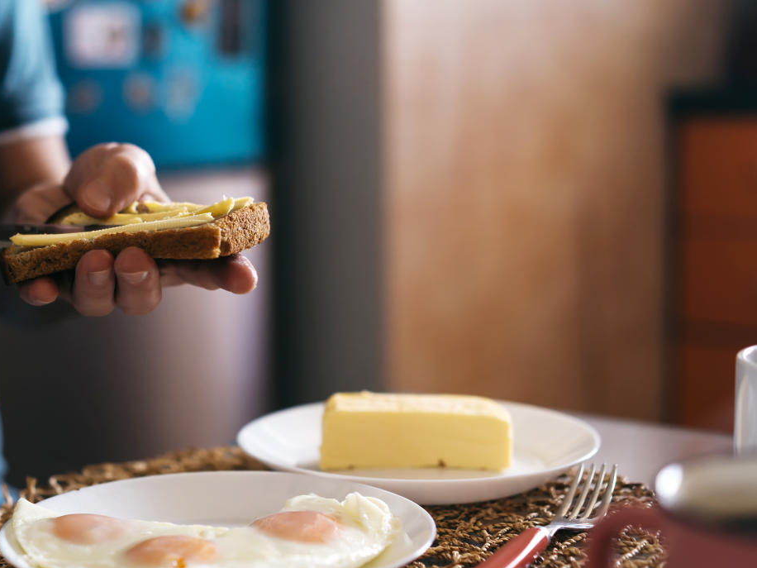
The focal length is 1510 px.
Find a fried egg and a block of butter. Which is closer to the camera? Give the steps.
Fried egg: pixel (208, 548), depth ≈ 68.1 cm
Block of butter: pixel (413, 431), depth ≈ 86.9 cm
Depths: 68.1 < 86.9
Closer: fried egg
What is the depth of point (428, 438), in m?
0.87
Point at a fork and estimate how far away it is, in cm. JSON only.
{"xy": [530, 544], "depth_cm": 71.8}
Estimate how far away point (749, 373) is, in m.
0.72
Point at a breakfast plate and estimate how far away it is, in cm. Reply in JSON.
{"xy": [222, 511], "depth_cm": 79.4}
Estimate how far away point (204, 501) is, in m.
0.80
